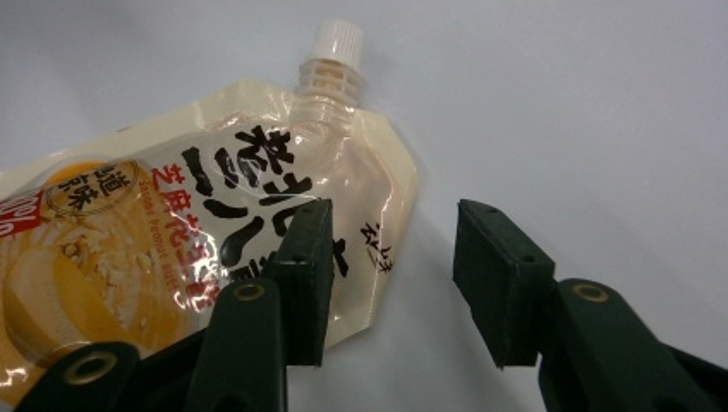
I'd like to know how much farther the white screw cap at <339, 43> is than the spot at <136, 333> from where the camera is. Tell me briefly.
Roughly 3.1 cm farther from the camera.
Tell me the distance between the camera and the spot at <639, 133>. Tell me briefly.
It's about 13.8 cm away.
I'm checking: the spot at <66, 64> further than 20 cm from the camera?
No
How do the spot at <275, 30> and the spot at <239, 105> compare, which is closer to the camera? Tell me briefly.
Pretty sure it's the spot at <239, 105>.
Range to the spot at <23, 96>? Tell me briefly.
Its depth is about 14.0 cm.
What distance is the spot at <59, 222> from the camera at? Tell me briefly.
10.1 cm, roughly.
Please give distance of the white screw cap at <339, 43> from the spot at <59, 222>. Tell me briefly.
Roughly 9.8 cm in a straight line.
